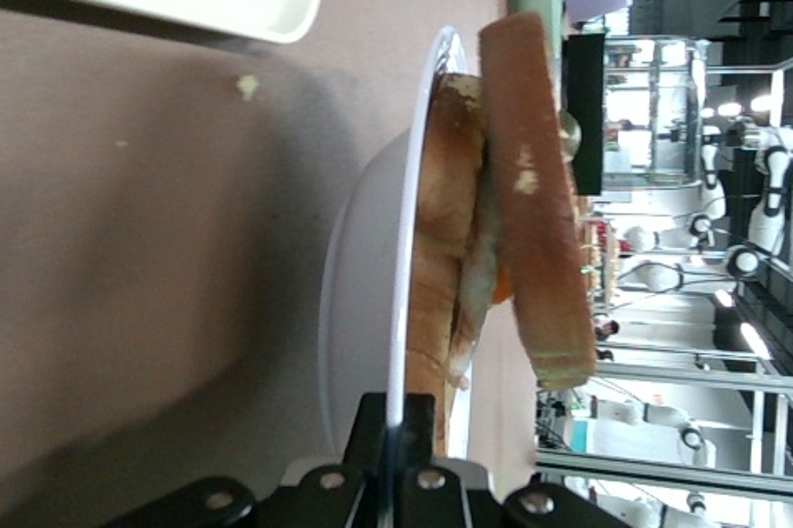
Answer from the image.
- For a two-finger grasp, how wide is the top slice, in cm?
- Roughly 1.9 cm.
